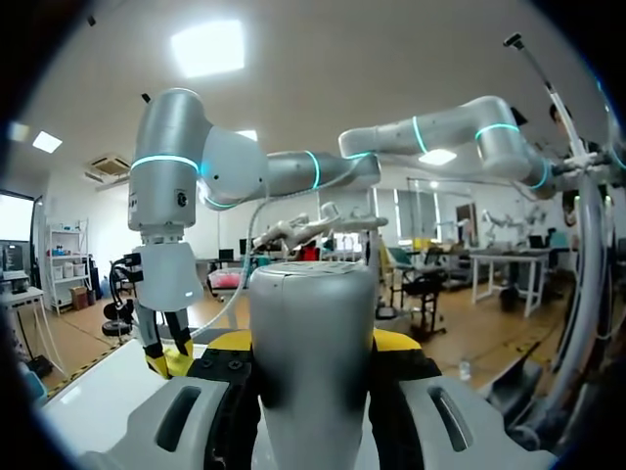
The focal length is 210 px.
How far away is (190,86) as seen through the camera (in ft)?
4.489

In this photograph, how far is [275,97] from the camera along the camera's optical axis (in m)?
1.902

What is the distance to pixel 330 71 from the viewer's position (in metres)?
1.538

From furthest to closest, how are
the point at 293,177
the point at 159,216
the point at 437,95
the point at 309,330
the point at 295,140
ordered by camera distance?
the point at 295,140 > the point at 437,95 > the point at 293,177 > the point at 159,216 > the point at 309,330

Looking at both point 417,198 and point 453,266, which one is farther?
point 417,198

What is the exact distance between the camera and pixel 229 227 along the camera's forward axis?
429.4cm

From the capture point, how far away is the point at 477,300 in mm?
2344

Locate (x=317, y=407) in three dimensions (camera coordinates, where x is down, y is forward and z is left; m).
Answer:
(0.065, 0.063, 0.000)

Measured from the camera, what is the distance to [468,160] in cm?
320.2

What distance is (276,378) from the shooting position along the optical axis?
0.067 m

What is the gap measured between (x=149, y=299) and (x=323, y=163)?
0.433m

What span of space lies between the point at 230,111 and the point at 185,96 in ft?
8.153

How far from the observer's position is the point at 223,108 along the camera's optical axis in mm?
1912

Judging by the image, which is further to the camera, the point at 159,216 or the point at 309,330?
the point at 159,216

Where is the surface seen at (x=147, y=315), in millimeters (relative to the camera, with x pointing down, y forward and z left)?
(95, 187, 220)

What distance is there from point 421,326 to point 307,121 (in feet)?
9.671

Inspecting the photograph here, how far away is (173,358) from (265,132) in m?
3.088

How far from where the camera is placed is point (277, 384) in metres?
0.067

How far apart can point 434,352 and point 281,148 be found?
140.70 inches

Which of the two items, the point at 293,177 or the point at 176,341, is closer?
the point at 176,341

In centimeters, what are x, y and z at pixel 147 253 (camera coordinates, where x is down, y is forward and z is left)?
(1.2, 17.4, 19.1)

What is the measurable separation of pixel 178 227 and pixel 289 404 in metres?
0.231

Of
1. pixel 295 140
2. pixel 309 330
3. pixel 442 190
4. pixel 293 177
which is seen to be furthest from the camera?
pixel 442 190
